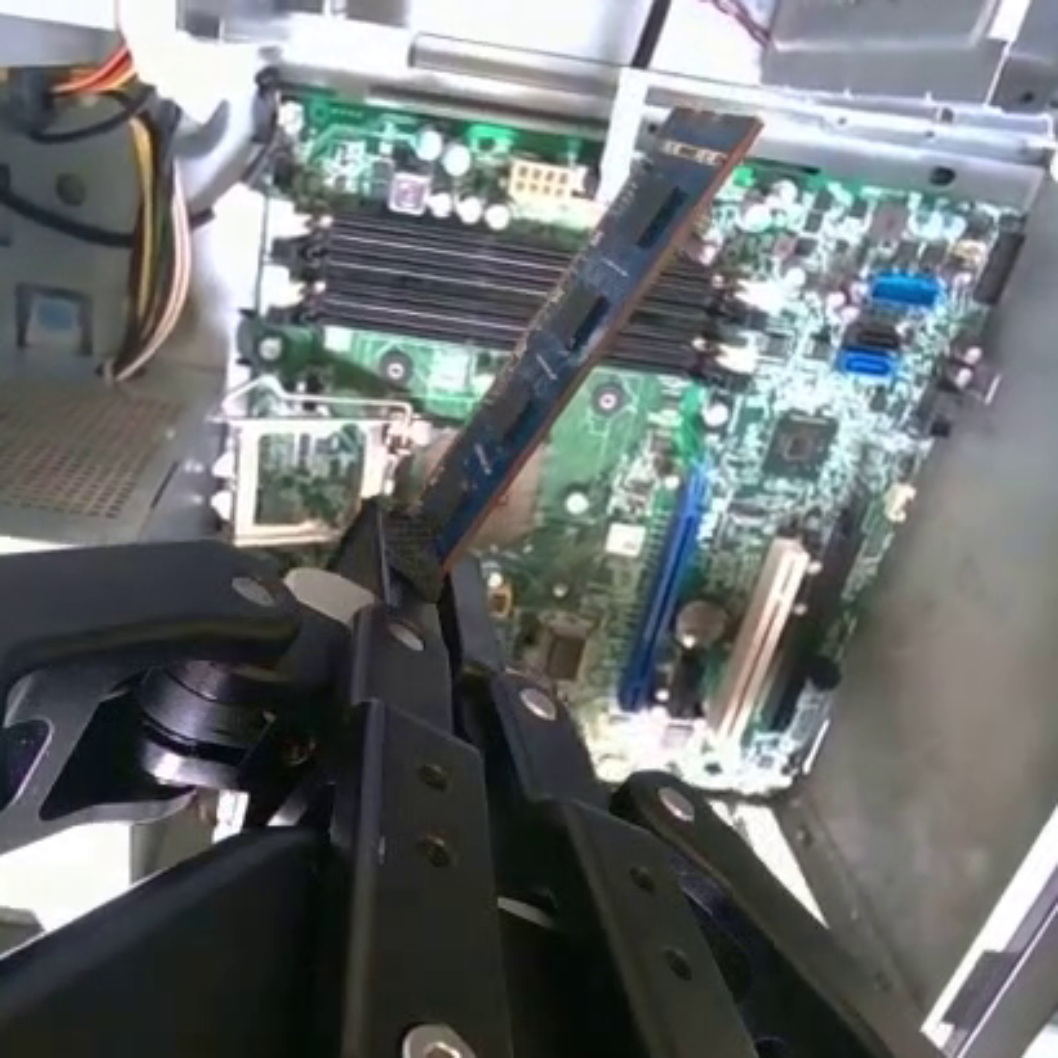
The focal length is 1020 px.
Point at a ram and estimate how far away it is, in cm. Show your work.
Location: (594, 272)
Endpoints: (403, 569), (720, 114)
Span in the image = sqrt((720 - 403)^2 + (569 - 114)^2) = 555 px
Real span: about 7.4 cm
Depth = focal length * real span / span in the image = 1020 * 7.4 / 555 = 13.6 cm
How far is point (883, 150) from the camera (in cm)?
32.5
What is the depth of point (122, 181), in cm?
33.3
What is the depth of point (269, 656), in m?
0.110
